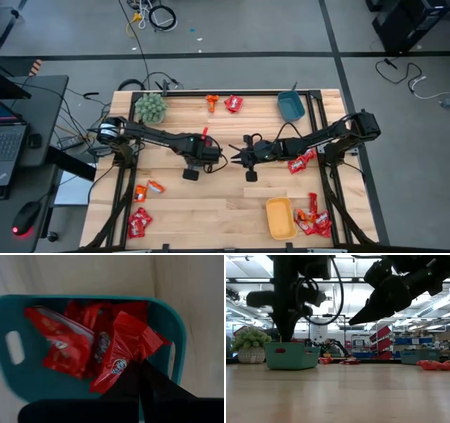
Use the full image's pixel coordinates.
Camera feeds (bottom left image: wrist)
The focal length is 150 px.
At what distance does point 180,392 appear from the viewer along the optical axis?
0.059m

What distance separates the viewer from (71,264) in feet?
0.506

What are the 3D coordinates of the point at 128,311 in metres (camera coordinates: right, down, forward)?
(0.015, -0.025, 0.136)

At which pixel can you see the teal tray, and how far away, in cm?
(12, 377), 15.0 cm

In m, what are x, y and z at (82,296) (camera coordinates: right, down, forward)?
(-0.023, -0.034, 0.124)

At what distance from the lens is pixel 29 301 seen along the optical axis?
0.450ft

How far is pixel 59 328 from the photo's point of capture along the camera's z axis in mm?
135

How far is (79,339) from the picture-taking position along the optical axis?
0.395 feet

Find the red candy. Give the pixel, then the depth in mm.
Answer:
(125, 348), 100 mm

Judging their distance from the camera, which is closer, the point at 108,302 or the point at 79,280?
the point at 108,302

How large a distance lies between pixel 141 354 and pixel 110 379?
3.7 centimetres

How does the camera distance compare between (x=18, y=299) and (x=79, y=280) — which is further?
(x=79, y=280)

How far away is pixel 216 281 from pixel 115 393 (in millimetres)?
135

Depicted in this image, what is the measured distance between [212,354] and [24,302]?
186 mm

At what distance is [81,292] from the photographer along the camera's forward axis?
16.1 cm

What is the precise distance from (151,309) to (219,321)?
0.067 meters

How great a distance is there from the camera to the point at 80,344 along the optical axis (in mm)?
122

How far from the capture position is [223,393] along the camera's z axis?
161 mm

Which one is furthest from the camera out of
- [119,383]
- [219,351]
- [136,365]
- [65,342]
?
[219,351]
